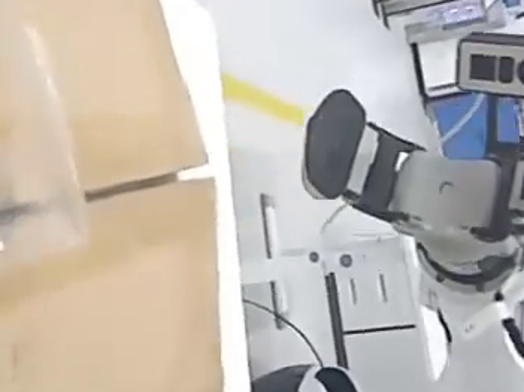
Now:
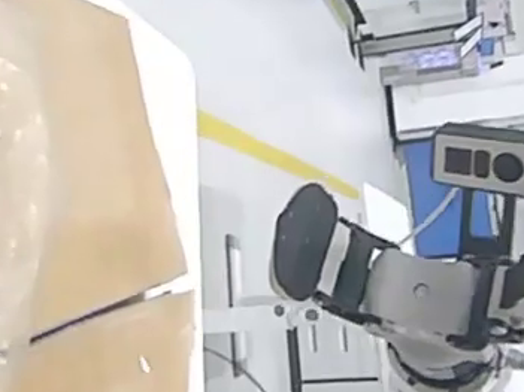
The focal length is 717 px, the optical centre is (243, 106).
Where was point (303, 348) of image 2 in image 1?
[343, 297]
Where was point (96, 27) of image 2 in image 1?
out of view
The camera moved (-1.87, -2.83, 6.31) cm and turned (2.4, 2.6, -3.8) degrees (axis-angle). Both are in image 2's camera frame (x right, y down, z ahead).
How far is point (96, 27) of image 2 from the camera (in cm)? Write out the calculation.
In image 1: out of view, so can't triangulate
Estimated depth ~ 28.8 cm
